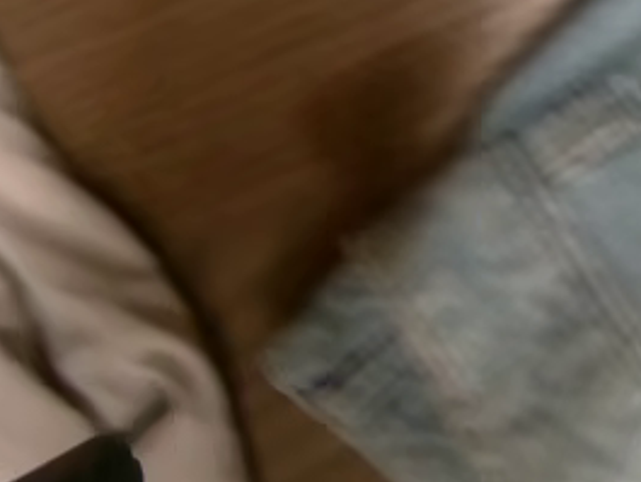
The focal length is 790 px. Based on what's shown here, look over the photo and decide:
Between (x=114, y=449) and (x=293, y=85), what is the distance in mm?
124

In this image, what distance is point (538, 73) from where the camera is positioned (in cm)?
19.0

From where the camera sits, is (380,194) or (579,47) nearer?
(579,47)

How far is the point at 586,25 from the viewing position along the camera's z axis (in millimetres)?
183

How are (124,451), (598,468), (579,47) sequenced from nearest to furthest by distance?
(124,451) → (579,47) → (598,468)

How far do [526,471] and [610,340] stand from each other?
4.4 cm

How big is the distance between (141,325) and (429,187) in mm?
81

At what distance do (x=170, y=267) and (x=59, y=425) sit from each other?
47 mm

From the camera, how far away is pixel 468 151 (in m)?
0.200

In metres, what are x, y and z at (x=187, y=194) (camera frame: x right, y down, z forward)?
(-0.034, -0.012, 0.219)

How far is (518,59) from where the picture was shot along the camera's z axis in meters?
0.190

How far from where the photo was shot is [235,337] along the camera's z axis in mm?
230

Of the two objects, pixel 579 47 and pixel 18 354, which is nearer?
pixel 579 47

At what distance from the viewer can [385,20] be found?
19.4cm

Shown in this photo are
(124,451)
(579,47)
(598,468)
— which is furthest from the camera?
(598,468)

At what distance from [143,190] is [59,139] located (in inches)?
0.98

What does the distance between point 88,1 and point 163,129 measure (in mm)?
36

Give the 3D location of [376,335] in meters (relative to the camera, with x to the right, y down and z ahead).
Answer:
(0.015, 0.025, 0.212)

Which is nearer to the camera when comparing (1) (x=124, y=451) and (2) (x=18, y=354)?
(1) (x=124, y=451)

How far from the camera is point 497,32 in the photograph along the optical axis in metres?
0.189

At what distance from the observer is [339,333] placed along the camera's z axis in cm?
21.6

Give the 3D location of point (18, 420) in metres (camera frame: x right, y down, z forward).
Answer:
(-0.071, 0.043, 0.212)

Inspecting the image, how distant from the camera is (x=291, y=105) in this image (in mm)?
206
